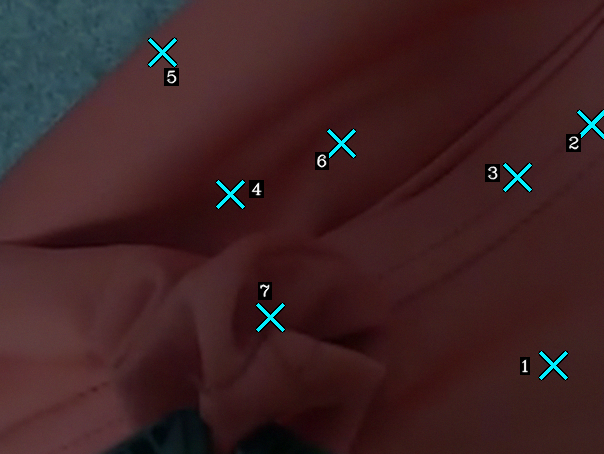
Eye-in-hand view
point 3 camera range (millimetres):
147
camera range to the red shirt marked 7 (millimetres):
139
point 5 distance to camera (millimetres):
147
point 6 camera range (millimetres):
150
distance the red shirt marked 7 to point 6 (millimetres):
33
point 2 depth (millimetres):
146
